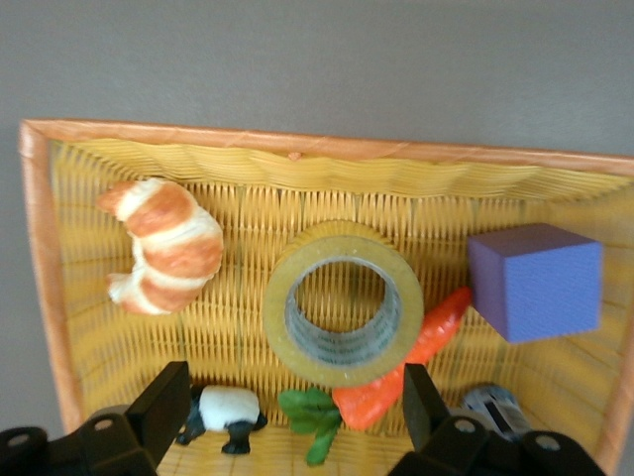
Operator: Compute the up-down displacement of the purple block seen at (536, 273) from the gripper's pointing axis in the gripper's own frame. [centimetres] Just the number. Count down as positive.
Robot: -3.6
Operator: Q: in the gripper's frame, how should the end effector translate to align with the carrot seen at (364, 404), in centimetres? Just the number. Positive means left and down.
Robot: -4.3, 7.1
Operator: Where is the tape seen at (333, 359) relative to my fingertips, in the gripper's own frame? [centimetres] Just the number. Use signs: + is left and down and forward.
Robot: -2.0, 3.4, 11.4
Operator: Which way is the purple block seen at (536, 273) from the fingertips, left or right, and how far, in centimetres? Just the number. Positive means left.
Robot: -14.7
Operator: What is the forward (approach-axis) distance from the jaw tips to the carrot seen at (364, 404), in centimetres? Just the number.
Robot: 12.0
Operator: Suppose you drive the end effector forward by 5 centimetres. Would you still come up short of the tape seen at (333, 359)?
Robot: Yep.
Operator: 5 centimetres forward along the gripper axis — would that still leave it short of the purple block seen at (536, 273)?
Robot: Yep.
